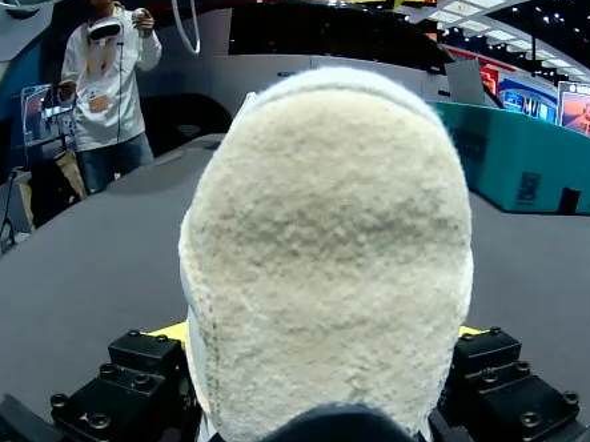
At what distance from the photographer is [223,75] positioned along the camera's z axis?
7.346 feet

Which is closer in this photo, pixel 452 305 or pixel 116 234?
pixel 452 305

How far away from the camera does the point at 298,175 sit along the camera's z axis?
0.05 meters

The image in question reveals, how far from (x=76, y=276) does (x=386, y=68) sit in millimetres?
2670

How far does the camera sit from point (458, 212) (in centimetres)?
5.3

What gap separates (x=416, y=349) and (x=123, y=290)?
0.20 metres

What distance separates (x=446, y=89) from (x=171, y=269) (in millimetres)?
2857

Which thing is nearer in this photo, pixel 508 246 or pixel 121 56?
pixel 508 246

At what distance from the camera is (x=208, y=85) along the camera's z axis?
2272 mm

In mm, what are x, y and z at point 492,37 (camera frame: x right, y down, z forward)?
(3994, -3814, 3846)

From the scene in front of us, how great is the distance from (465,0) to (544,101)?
2.91 meters

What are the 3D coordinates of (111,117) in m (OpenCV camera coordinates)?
(-0.795, -0.433, 0.967)

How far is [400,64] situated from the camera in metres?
2.20

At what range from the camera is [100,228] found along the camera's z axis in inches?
10.31

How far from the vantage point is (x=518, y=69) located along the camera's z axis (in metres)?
4.01

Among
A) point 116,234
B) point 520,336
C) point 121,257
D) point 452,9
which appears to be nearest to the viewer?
point 520,336

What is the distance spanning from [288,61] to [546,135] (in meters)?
2.34

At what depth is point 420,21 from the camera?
405.2 cm

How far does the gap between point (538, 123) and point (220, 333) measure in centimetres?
42.0

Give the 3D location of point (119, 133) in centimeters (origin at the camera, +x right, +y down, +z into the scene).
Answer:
(-77.2, -37.2, 101.9)

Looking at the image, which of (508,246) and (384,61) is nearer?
(508,246)

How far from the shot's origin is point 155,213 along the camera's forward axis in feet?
0.98

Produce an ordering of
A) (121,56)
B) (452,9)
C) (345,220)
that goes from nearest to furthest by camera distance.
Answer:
(345,220) → (121,56) → (452,9)
